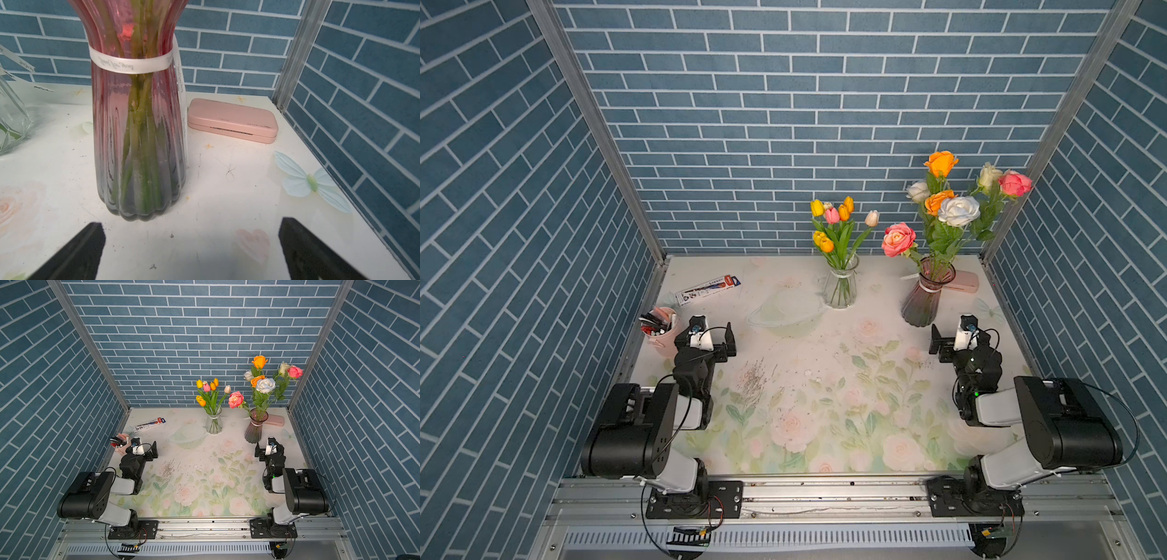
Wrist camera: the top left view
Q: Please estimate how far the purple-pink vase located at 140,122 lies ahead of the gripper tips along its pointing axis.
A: approximately 0.071 metres
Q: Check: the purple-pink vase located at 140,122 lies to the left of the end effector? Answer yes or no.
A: yes
